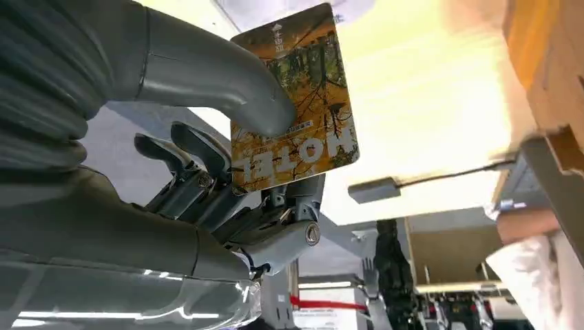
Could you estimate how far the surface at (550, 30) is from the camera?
5.9 inches
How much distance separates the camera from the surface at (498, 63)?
9.7 inches
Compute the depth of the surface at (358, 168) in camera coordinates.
16.5 inches
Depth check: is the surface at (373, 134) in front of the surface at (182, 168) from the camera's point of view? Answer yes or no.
no
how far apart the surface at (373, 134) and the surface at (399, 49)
4.8 inches
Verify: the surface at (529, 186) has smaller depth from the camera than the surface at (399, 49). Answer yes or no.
no
